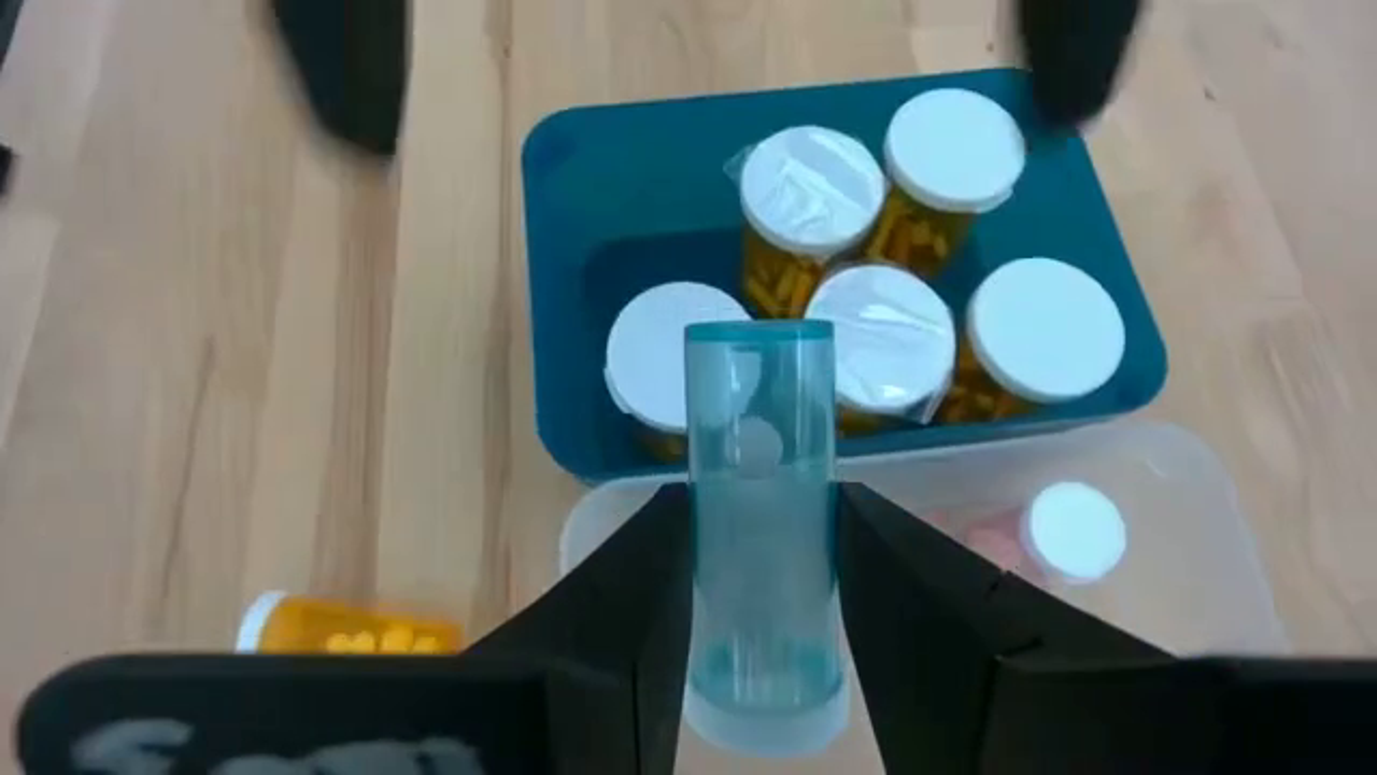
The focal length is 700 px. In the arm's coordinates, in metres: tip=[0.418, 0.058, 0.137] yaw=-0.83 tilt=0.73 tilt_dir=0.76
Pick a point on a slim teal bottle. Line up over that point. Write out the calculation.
Slim teal bottle: at (758, 431)
Where the gripper would land: (759, 508)
Error right in the image ≈ -0.001 m
Error up in the image ≈ 0.008 m
Image right, in the arm's axes = (cos(yaw), sin(yaw)) = (cos(-0.83), sin(-0.83)) = (0.675, -0.738)
Image up, in the arm's axes = (-sin(yaw), cos(yaw)) = (0.738, 0.675)
Move = error right × image right + error up × image up = -0.001 × (0.675, -0.738) + 0.008 × (0.738, 0.675) = (0.005, 0.006) m
Target = tip + move = (0.418, 0.058) + (0.005, 0.006) = (0.423, 0.064) m
Length of the move = √(0.005² + 0.006²) = 0.008 m
Lined up before the move (within 0.02 m)? 0.008 < 0.02, so yes
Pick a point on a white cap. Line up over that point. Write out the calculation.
White cap: at (1070, 530)
Where the gripper would land: (759, 508)
Error right in the image ≈ 0.091 m
Error up in the image ≈ 0.010 m (as if seen from straight overhead; perspective puts the point's pixel below the landing spot)
Image right, in the arm's axes = (cos(yaw), sin(yaw)) = (cos(-0.83), sin(-0.83)) = (0.675, -0.738)
Image up, in the arm's axes = (-sin(yaw), cos(yaw)) = (0.738, 0.675)
Move = error right × image right + error up × image up = 0.091 × (0.675, -0.738) + 0.010 × (0.738, 0.675) = (0.069, -0.060) m
Target = tip + move = (0.418, 0.058) + (0.069, -0.060) = (0.487, -0.002) m
Length of the move = √(0.069² + (-0.060)²) = 0.091 m
Lined up before the move (within 0.02 m)? 0.091 ≥ 0.02, so no
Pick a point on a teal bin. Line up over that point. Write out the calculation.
Teal bin: at (556, 173)
Where the gripper would land: (759, 508)
Error right in the image ≈ -0.059 m
Error up in the image ≈ 0.133 m
Image right, in the arm's axes = (cos(yaw), sin(yaw)) = (cos(-0.83), sin(-0.83)) = (0.675, -0.738)
Image up, in the arm's axes = (-sin(yaw), cos(yaw)) = (0.738, 0.675)
Move = error right × image right + error up × image up = -0.059 × (0.675, -0.738) + 0.133 × (0.738, 0.675) = (0.058, 0.133) m
Target = tip + move = (0.418, 0.058) + (0.058, 0.133) = (0.476, 0.191) m
Length of the move = √(0.058² + 0.133²) = 0.145 m
Lined up before the move (within 0.02 m)? 0.145 ≥ 0.02, so no
